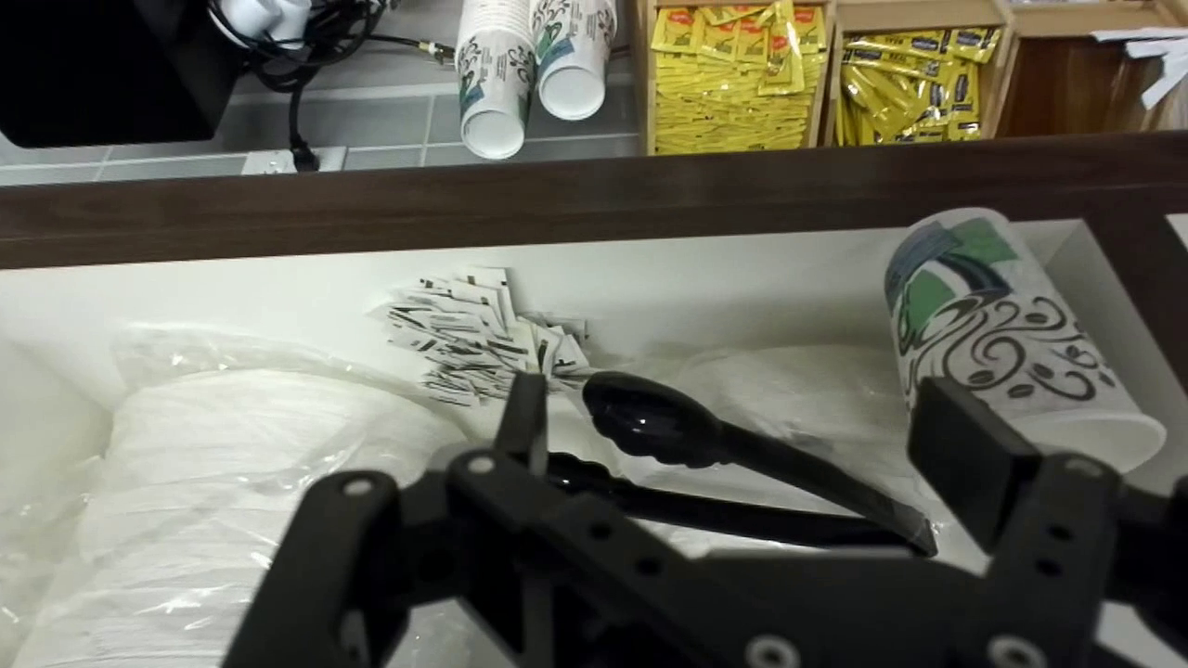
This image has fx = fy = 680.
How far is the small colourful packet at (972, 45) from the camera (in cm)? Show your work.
True size ≈ 4.1 cm
Edge pixels: (949, 45), (996, 45)
Size in the image = 996 - 949 = 47 px
Distance from the camera = focal length * true size / size in the image = 680 * 4.1 / 47 = 59.3 cm
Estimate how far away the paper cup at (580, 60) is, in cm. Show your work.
True size ≈ 6.3 cm
Edge pixels: (537, 60), (607, 60)
Size in the image = 607 - 537 = 70 px
Distance from the camera = focal length * true size / size in the image = 680 * 6.3 / 70 = 61.2 cm
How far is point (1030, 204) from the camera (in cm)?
32.3
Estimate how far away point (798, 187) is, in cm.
33.1
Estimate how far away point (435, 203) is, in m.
0.33
